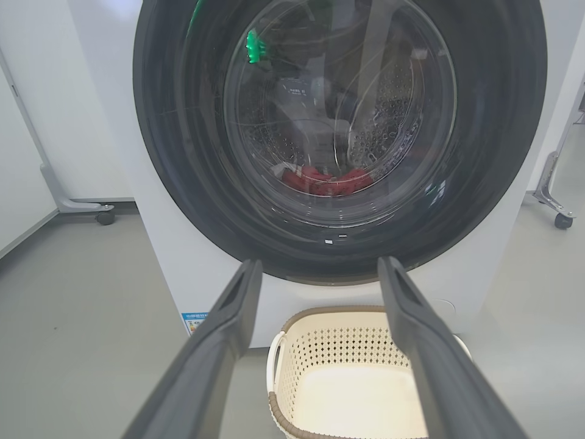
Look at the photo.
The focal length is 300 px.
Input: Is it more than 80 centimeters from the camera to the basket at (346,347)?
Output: no
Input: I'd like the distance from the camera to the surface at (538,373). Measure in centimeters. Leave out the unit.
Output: 52
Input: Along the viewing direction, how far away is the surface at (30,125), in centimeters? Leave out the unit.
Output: 91
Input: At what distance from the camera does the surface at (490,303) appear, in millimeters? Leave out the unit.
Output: 671
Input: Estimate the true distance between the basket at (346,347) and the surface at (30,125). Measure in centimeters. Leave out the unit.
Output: 109
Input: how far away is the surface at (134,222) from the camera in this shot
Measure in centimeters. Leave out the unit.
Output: 107
